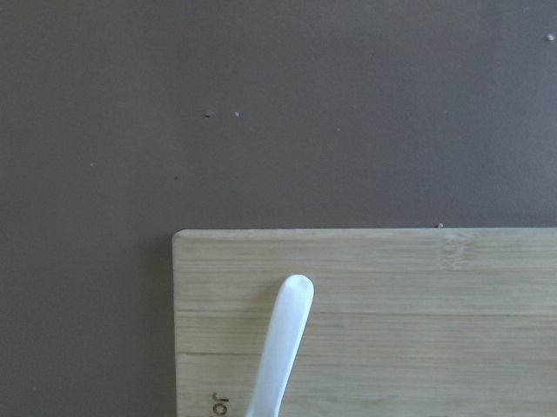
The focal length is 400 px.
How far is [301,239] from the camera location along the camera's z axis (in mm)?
205

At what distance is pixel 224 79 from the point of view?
0.718 ft

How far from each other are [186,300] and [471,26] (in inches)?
8.08

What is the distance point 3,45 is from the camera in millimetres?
227

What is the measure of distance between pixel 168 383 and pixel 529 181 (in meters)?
0.23

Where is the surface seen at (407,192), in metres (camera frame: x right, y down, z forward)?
(0.068, -0.008, 0.215)

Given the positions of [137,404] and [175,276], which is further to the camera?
[137,404]

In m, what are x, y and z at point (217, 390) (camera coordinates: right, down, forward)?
(-0.033, 0.096, 0.211)

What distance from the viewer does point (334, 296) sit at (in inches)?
8.04

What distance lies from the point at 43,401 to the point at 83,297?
70mm

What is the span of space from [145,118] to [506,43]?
19.6 cm

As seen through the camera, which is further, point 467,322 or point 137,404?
point 137,404

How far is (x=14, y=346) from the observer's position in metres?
0.24

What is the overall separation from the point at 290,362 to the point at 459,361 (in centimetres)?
8.6

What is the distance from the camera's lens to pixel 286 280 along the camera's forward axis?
0.656 feet

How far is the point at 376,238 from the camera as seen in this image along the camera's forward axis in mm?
202

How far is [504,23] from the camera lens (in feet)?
0.68

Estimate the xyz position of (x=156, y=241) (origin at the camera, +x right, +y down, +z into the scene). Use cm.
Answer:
(-6.9, 1.9, 22.7)

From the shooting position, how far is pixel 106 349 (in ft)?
0.76

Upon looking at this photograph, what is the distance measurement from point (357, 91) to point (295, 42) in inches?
1.67
